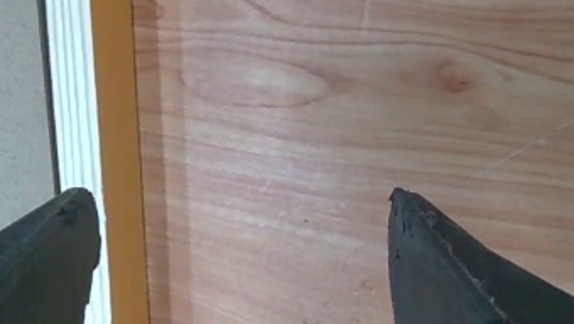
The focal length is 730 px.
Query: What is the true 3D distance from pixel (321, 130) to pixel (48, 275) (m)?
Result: Best guess: 0.091 m.
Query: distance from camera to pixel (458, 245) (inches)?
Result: The depth is 4.3 in.
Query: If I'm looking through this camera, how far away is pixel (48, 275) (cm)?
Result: Estimated at 11.5 cm.
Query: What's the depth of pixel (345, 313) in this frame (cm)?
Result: Maybe 20.1 cm.
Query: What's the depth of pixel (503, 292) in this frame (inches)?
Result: Roughly 3.6 in from the viewpoint.
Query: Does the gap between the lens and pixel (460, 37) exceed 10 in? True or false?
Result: false
